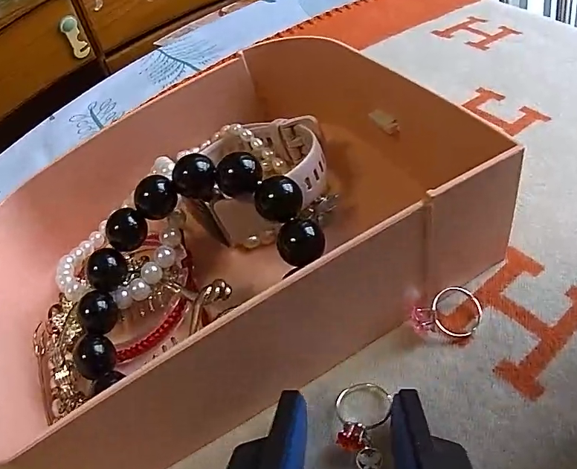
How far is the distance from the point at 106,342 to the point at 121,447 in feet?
0.13

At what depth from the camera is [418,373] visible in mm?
128

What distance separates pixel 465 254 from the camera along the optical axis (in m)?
0.13

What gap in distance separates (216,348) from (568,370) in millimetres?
102

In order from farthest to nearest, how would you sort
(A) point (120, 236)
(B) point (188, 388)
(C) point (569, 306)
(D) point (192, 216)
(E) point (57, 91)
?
(E) point (57, 91) → (D) point (192, 216) → (A) point (120, 236) → (C) point (569, 306) → (B) point (188, 388)

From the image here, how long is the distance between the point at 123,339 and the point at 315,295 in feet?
0.28

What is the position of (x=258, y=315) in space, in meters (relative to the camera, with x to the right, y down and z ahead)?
(-0.007, 0.019, 0.105)

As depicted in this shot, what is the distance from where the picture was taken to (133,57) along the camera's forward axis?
818 millimetres

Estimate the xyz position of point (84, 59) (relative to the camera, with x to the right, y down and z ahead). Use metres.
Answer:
(-0.391, -0.339, 0.767)

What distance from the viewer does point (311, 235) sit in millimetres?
142

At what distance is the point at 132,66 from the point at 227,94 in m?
0.22

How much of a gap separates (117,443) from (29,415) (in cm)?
5.1

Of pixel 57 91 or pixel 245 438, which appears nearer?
pixel 245 438

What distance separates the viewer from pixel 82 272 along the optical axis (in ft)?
0.60

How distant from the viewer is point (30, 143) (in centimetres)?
32.8

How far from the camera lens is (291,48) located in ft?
0.65

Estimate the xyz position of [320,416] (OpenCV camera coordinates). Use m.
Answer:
(0.009, 0.053, 0.127)

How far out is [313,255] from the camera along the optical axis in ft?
0.47

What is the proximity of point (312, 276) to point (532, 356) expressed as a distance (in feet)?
0.24

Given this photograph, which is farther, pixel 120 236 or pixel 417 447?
pixel 120 236

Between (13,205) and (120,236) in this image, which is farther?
(13,205)

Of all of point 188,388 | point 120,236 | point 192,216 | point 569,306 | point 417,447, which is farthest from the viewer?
point 192,216

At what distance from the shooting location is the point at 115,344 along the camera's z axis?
156mm
